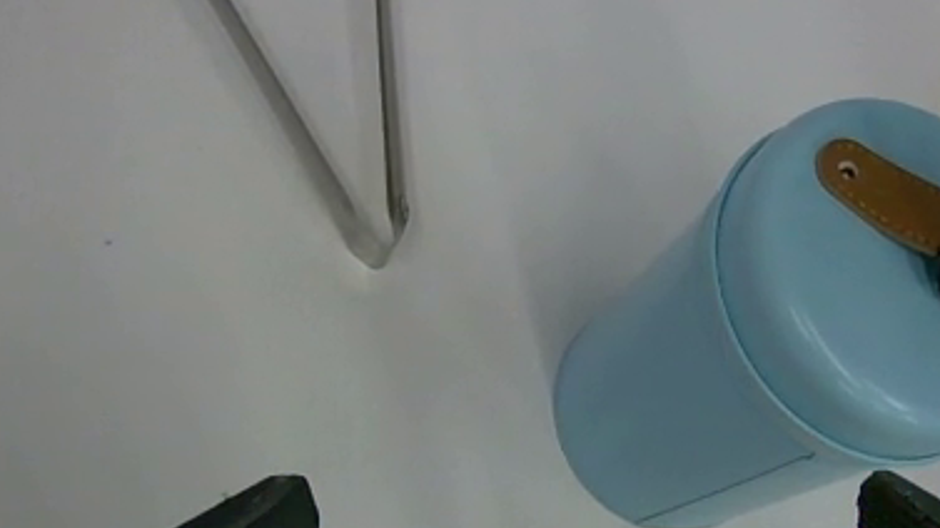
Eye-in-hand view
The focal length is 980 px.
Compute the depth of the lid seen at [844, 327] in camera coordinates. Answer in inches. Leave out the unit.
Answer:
10.3
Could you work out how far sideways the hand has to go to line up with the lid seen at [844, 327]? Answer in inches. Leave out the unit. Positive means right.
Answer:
2.8
